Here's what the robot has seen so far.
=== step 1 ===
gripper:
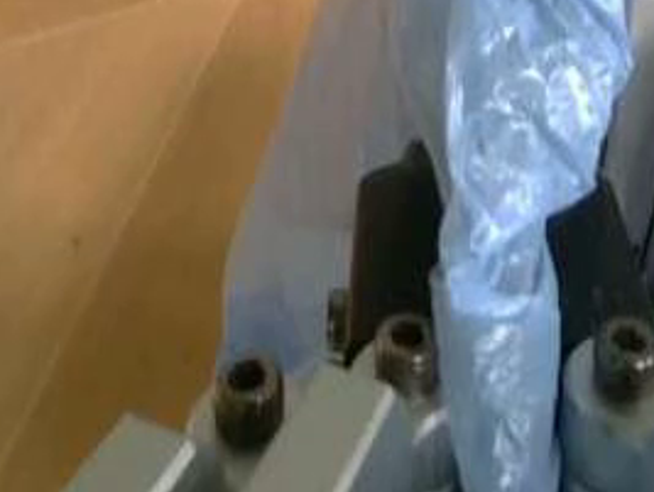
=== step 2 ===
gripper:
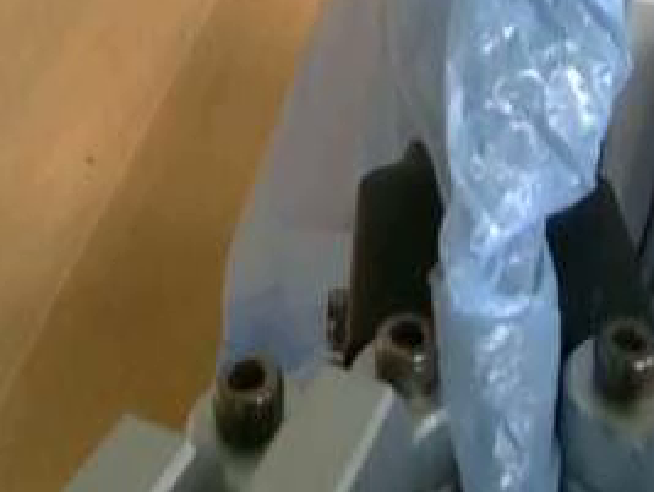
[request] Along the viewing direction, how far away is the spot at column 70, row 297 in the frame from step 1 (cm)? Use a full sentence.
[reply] Along the camera's viewing axis, the spot at column 70, row 297 in the frame from step 1 is 42.5 cm out.
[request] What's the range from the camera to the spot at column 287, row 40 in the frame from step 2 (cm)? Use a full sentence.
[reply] The camera is separated from the spot at column 287, row 40 in the frame from step 2 by 46.8 cm.
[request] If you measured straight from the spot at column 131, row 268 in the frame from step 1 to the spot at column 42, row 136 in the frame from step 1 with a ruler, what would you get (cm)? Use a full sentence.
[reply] Measured in 3D, the distance from the spot at column 131, row 268 in the frame from step 1 to the spot at column 42, row 136 in the frame from step 1 is 7.8 cm.
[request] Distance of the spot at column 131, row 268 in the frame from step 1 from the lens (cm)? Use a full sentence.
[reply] Relative to the camera, the spot at column 131, row 268 in the frame from step 1 sits at a depth of 43.3 cm.
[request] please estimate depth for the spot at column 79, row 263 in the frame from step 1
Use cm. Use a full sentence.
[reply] The spot at column 79, row 263 in the frame from step 1 is at a depth of 43.2 cm.
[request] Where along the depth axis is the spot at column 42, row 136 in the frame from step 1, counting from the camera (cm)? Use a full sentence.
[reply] The camera sees the spot at column 42, row 136 in the frame from step 1 at a depth of 45.1 cm.
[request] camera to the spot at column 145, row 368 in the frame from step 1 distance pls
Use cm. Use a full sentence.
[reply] The z-distance from the camera to the spot at column 145, row 368 in the frame from step 1 is 41.8 cm.
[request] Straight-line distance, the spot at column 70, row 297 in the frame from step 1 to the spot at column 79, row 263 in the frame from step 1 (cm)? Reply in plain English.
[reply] Straight-line distance, the spot at column 70, row 297 in the frame from step 1 to the spot at column 79, row 263 in the frame from step 1: 1.5 cm.
